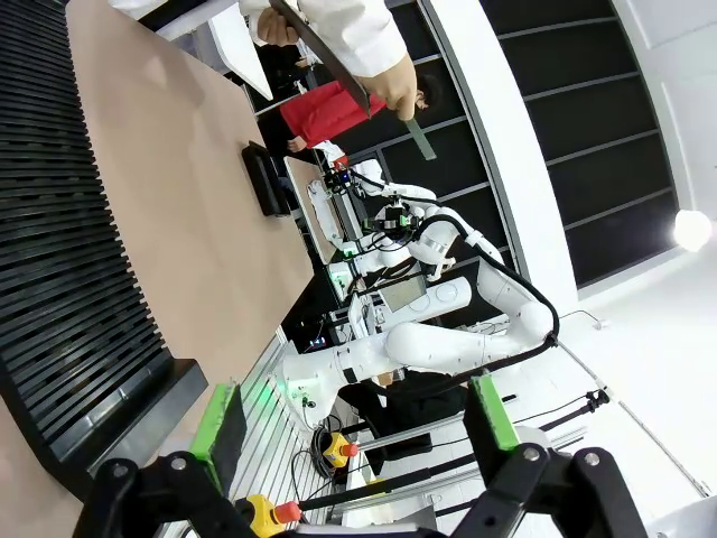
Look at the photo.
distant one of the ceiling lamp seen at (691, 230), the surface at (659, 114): surface at (659, 114)
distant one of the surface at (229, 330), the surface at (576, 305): surface at (576, 305)
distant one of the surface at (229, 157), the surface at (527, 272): surface at (527, 272)
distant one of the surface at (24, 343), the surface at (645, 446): surface at (645, 446)
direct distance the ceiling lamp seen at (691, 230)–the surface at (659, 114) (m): 3.12
